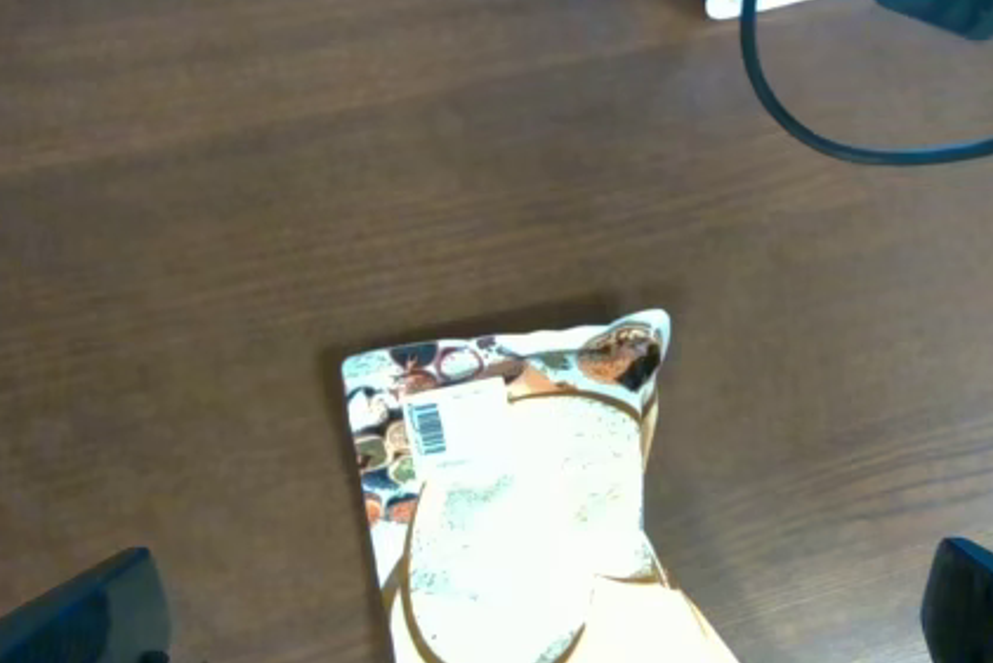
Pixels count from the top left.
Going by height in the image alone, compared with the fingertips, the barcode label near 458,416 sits higher.
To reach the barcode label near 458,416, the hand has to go left.
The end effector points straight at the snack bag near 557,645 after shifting 3 mm to the right and 210 mm down.
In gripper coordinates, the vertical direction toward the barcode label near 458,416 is down.
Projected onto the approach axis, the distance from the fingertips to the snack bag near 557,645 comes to 170 mm.
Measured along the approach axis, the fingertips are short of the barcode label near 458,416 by 229 mm.
